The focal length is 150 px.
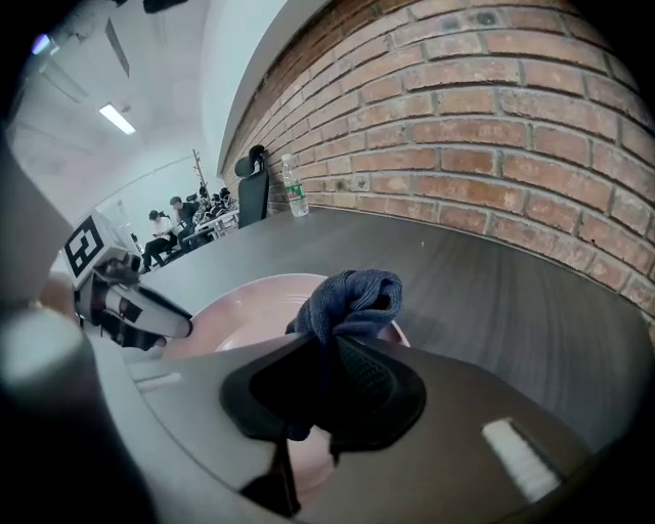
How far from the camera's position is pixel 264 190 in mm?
745

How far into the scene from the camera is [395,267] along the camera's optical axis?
231 millimetres

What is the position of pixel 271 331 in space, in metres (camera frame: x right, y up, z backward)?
(-0.066, -0.089, -0.165)

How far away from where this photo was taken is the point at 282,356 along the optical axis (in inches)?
2.62

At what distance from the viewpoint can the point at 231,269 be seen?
1.060 feet

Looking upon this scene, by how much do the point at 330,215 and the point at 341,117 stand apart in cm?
31.5

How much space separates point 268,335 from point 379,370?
0.141 m

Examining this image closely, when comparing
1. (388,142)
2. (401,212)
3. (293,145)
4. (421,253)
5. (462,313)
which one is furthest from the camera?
(293,145)

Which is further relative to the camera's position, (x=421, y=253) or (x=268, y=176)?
(x=268, y=176)

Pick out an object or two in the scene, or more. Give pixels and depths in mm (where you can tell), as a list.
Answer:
- brick wall (532, 113)
- cloth (353, 296): 105 mm
- plate (229, 312): 179 mm

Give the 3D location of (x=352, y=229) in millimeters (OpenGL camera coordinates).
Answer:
(63, 64, -384)

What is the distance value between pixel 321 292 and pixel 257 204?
86.7 centimetres

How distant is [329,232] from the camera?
15.50 inches

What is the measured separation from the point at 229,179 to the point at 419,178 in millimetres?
2957

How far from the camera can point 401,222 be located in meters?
0.368

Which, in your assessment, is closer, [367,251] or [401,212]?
[367,251]

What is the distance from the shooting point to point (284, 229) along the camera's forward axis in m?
0.482

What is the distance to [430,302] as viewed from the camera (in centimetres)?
16.4
